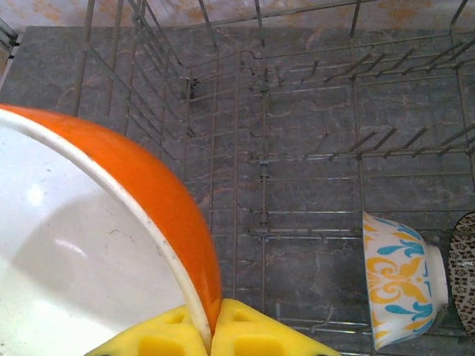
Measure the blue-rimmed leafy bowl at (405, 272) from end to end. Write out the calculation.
Actual size ≈ 9.0 cm
Endpoints: (400, 224), (413, 338)
Apparent size = sqrt((413 - 400)^2 + (338 - 224)^2) = 115 px
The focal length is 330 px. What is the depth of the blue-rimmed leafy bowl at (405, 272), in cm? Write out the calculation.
Depth = focal length * actual size / apparent size = 330 * 9.0 / 115 = 25.8 cm
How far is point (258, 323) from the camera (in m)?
0.077
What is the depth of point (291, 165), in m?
0.422
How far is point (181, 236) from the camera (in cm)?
7.5
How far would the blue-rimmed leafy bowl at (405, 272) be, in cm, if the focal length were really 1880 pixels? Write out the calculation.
Depth = focal length * actual size / apparent size = 1880 * 9.0 / 115 = 147.1 cm
